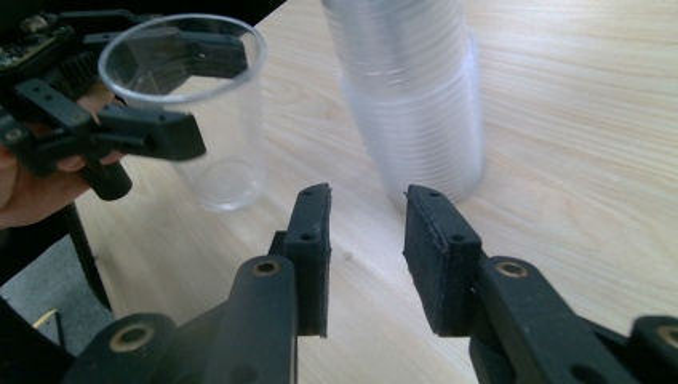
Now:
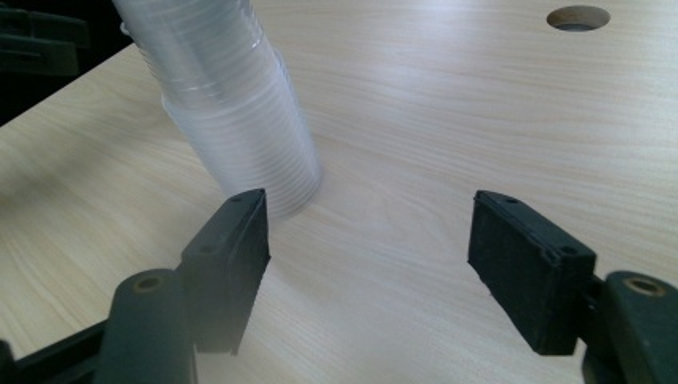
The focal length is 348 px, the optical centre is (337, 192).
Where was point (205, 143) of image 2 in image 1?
[377, 131]
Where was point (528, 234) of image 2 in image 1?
on the gripper
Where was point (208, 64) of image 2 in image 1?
[400, 49]
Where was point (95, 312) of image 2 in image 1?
hidden
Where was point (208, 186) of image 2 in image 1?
[354, 170]
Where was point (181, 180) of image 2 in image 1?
[325, 162]
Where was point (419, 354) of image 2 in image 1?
out of view
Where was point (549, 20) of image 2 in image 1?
out of view
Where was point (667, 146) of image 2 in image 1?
out of view
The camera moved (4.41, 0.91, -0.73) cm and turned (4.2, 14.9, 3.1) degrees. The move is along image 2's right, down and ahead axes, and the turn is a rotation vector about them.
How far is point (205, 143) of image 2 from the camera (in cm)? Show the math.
Same point in image 1: (377, 131)
Lens distortion: small
With the camera's turn undone = (377, 131) rotated by (-4.2, -14.9, -3.1) degrees = (283, 157)
Disparity in x = 283 - 205 = 78 px
Pixels from centre = 283 - 337 = -54 px
Depth = (focal length × move right - pixels from centre × move ahead) / disparity = (348 × 4.41 - (-54) × (-0.73)) / 78 = (1534.68 - 39.42) / 78 = 1495.26 / 78 = 19.2 cm
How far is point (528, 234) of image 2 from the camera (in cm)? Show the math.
Same point in image 1: it moves with the camera, so can't triangulate
Estimated depth ≈ 7.7 cm
